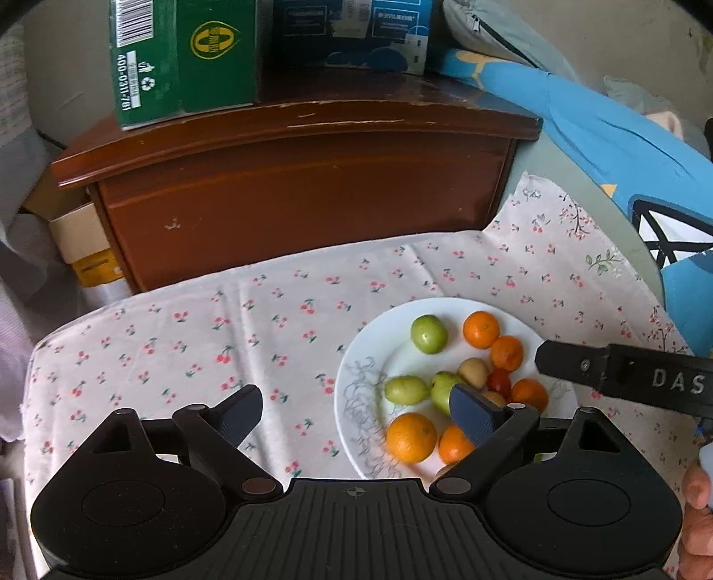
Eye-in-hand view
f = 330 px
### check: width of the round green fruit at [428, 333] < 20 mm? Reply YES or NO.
NO

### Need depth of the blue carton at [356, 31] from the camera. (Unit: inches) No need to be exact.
Estimated at 14 in.

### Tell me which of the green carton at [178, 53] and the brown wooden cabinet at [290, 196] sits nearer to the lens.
It looks like the green carton is nearer.

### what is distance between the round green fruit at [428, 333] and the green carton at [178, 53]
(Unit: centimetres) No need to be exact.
Looks like 29 cm.

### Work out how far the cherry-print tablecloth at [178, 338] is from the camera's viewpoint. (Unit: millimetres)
About 270 mm from the camera.

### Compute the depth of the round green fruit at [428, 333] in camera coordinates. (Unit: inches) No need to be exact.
I'd estimate 10 in.

